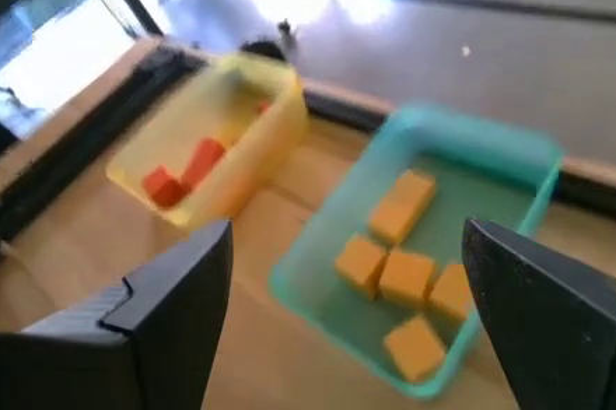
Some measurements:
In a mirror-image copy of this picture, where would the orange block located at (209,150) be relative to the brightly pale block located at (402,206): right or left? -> right
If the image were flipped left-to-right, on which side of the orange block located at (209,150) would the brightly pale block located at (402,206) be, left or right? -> left
